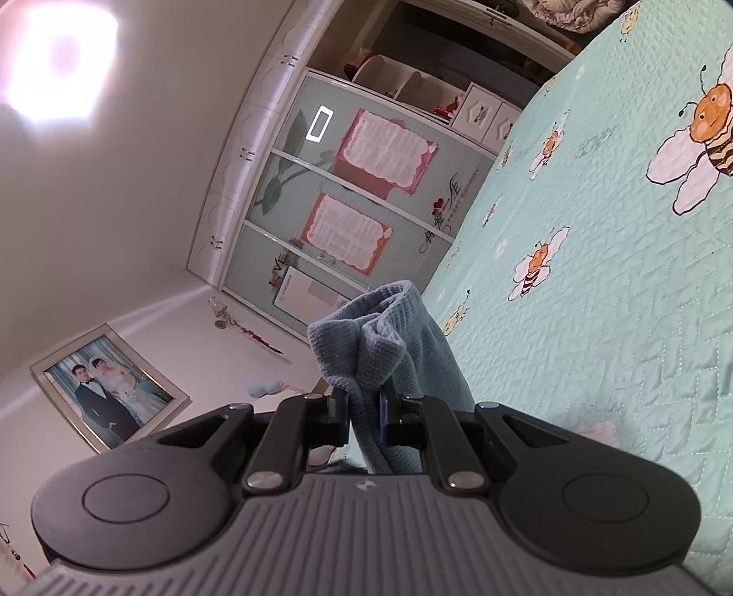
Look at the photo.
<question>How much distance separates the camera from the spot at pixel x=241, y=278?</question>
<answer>The spot at pixel x=241, y=278 sits 2981 millimetres from the camera.</answer>
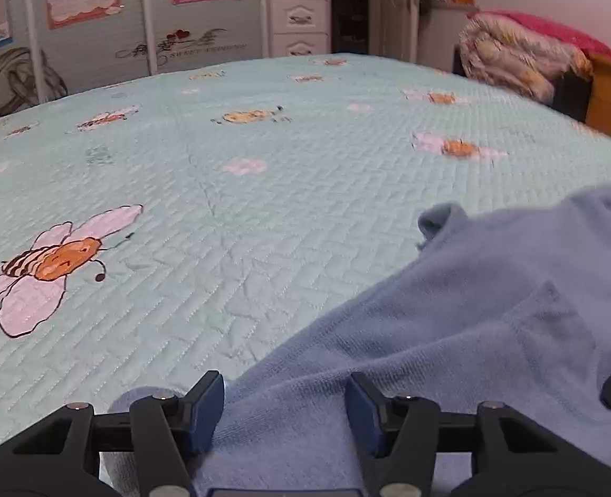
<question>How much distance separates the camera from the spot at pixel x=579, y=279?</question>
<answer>The spot at pixel x=579, y=279 sits 244 millimetres from the camera.</answer>
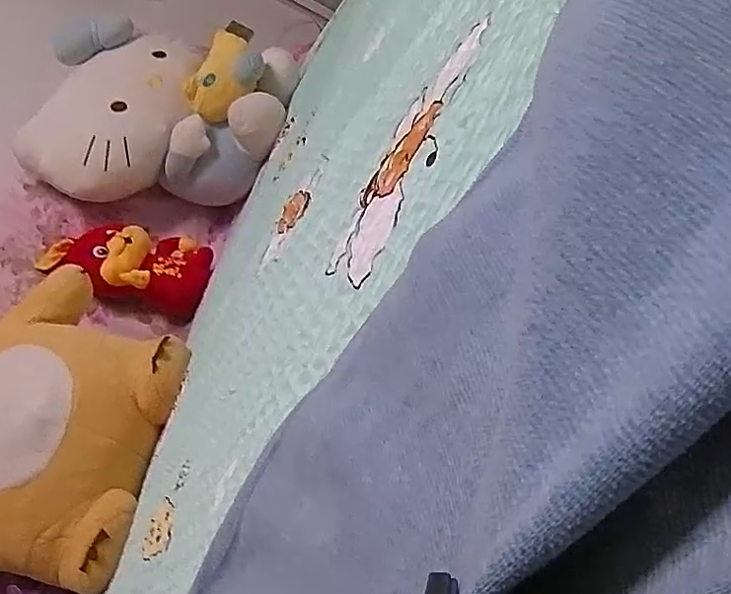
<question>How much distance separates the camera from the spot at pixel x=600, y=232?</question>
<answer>The spot at pixel x=600, y=232 sits 153 millimetres from the camera.</answer>
